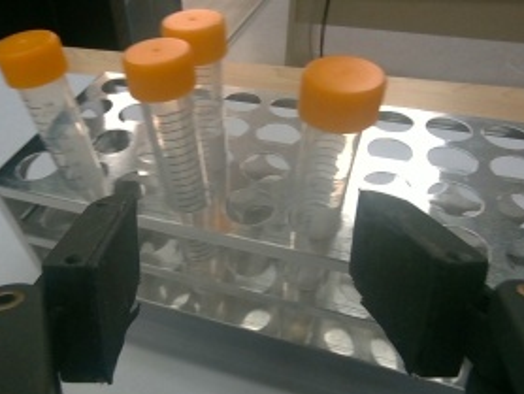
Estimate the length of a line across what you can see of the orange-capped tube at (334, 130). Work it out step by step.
True size ~ 5.7 cm
Edge pixels: (317, 240), (347, 57)
Apparent size = sqrt((347 - 317)**2 + (240 - 57)**2) = 185 px
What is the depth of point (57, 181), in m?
0.166
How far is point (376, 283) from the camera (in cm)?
9.3
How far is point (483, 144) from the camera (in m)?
0.168
